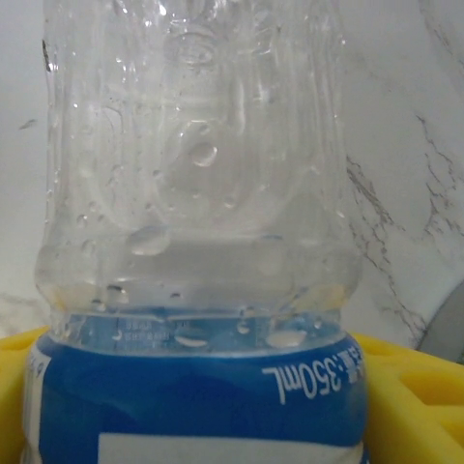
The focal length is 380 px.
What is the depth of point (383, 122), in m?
0.160
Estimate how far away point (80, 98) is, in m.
0.113
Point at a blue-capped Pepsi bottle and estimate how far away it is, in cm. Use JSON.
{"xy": [191, 96], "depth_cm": 12.5}
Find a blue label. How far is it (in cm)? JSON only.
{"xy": [304, 396], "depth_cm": 5.7}
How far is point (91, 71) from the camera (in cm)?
11.6
